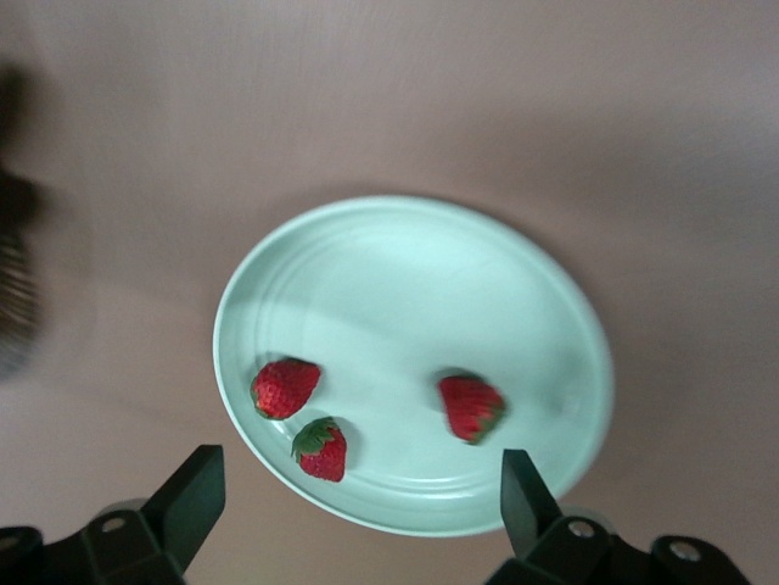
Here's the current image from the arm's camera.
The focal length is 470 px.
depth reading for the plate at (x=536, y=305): 224 mm
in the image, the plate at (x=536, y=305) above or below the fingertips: above
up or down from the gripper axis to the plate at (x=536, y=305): up
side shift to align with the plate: 78 mm to the right
